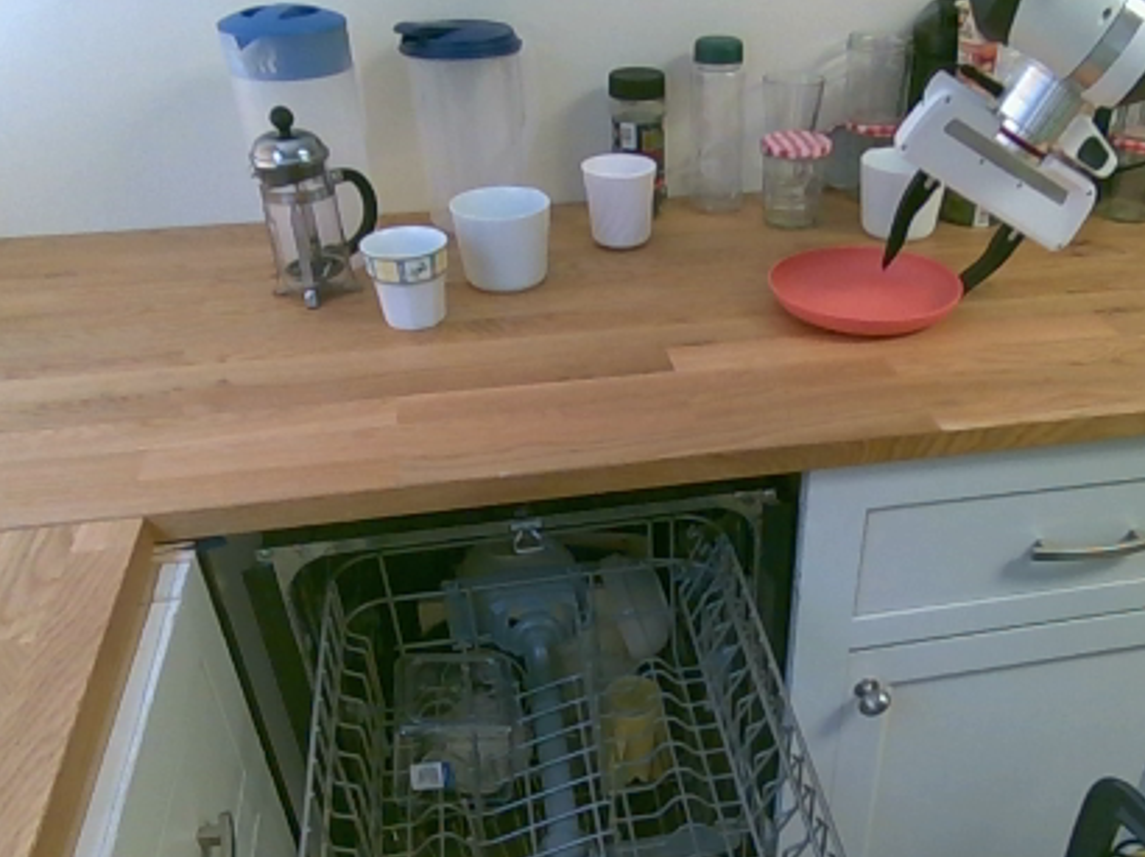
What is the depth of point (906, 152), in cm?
103.1
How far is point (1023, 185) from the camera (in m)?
1.04
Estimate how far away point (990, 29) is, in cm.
89.3
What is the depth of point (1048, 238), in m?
1.07
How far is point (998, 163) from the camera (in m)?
1.03
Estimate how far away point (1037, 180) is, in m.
1.04
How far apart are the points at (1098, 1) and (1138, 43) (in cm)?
4.5
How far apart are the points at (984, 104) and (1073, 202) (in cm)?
12.9
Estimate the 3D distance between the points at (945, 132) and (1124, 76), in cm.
17.8
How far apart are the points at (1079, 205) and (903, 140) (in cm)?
18.1
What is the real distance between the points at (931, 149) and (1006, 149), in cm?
7.0
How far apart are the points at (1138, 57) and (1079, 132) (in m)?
0.13
